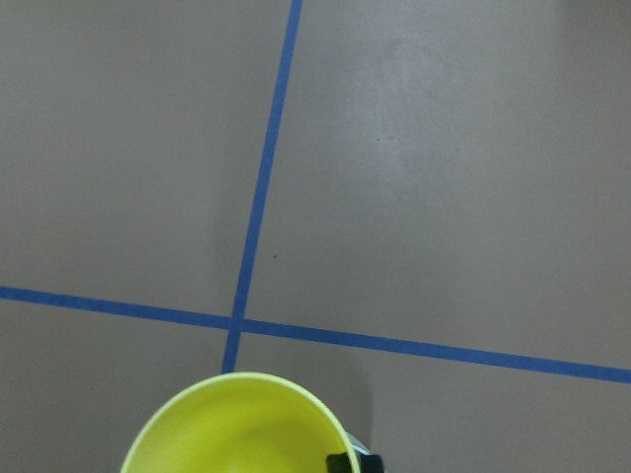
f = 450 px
> Tell me which of the spot at pixel (112, 403) and the spot at pixel (282, 46) is more distant from the lens.
spot at pixel (282, 46)
> In the actual world, the spot at pixel (275, 322) is how far from the spot at pixel (382, 358) (centimeters)? Leave out the unit.
8.7
> Range to the spot at pixel (382, 358) (centimeters)? Leave out the unit.
35.0
> What depth would a depth sensor at the camera report for the spot at pixel (275, 322) (centimeters)? Leave out the unit.
35.7
> How far apart, point to point, are the spot at pixel (282, 46) and the spot at pixel (507, 223) (centimeters)? Leave out the unit.
24.5
> What is the true 3D distance from the spot at pixel (489, 131) to the spot at pixel (486, 268) (centimeters)? Leave out the unit.
11.7
